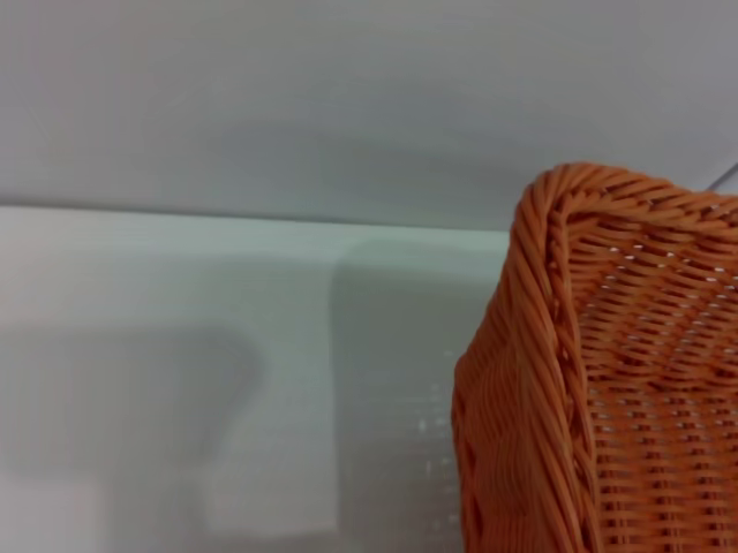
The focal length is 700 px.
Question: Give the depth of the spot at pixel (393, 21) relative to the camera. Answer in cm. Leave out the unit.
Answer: 23.4

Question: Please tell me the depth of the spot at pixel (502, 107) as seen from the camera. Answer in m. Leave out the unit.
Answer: 0.285

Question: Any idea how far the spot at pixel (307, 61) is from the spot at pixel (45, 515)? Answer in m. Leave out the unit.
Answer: 0.175

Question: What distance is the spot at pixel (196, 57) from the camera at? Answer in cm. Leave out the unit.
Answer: 23.4

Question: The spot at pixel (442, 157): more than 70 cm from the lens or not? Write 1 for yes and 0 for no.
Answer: 0

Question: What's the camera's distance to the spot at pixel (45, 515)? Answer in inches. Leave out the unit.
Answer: 9.2

